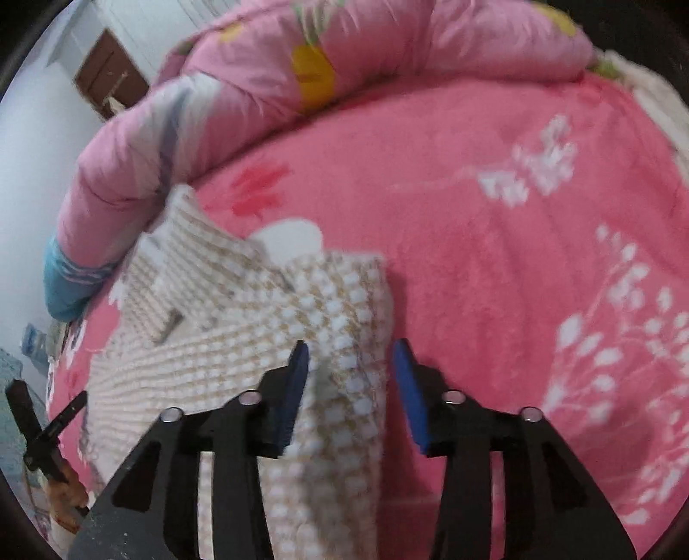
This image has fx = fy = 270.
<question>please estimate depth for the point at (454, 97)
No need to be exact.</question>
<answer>The depth is 271mm.</answer>
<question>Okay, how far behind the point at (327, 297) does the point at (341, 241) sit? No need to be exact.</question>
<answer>Around 67mm, I think.</answer>
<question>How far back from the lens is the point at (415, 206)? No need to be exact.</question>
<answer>I'd say 195mm.</answer>
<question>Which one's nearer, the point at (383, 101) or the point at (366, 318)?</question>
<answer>The point at (366, 318) is closer to the camera.</answer>
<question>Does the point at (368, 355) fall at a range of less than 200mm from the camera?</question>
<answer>Yes</answer>
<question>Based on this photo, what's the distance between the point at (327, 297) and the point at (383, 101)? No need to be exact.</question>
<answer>About 340mm apart.</answer>
